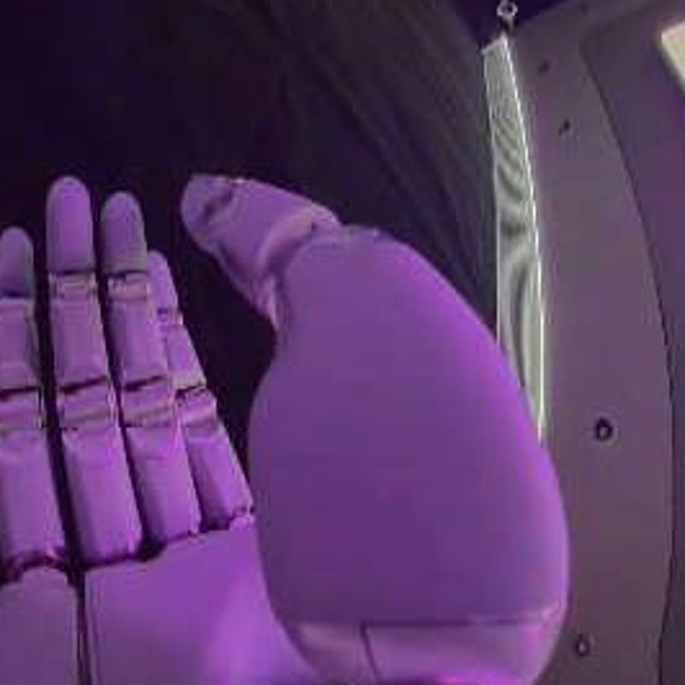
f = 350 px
The segment joining the surface at [426, 91] and the surface at [459, 45] has a length of 3.6 ft.
In camera coordinates, the surface at [426, 91] has a depth of 4.9 ft.
By my estimate, the surface at [511, 142] is 7.2 ft from the camera.
Along the camera's viewing axis, the surface at [459, 45] is 7.0 ft out.
From the surface at [503, 6] to the surface at [117, 68] it is 10.4 ft.
The Euclidean distance from the surface at [318, 142] to the surface at [567, 266] measures 5.0 ft.
From the viewpoint of this photo, the surface at [318, 142] is 2.9 ft away.
